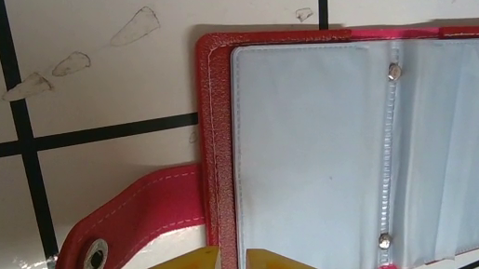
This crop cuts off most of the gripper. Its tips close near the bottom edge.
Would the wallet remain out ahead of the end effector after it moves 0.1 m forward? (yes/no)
no
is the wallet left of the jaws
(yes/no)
no
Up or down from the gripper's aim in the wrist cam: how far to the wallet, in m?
0.004 m up
